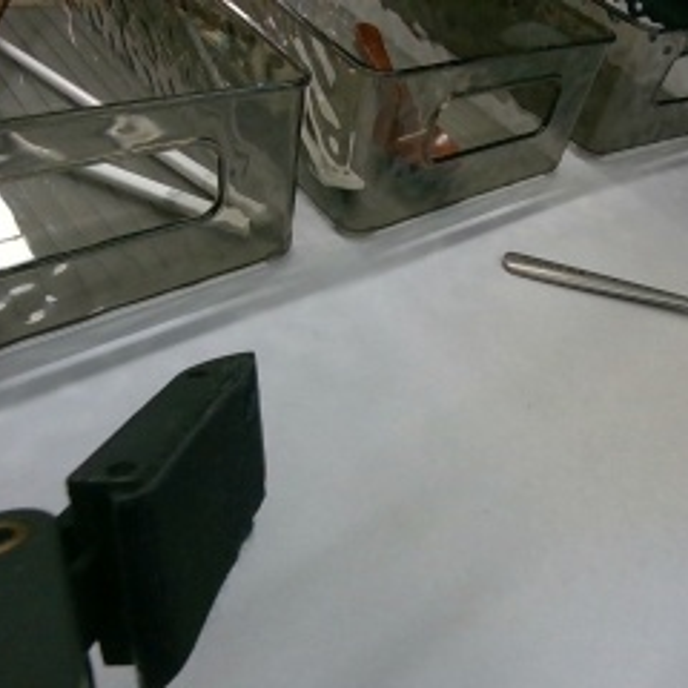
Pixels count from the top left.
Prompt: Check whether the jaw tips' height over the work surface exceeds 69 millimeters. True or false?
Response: True.

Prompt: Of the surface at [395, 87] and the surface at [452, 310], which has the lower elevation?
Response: surface at [452, 310]

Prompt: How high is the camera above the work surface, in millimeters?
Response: 175

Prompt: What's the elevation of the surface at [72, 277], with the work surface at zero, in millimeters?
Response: 22

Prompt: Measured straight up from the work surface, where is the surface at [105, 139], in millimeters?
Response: 68

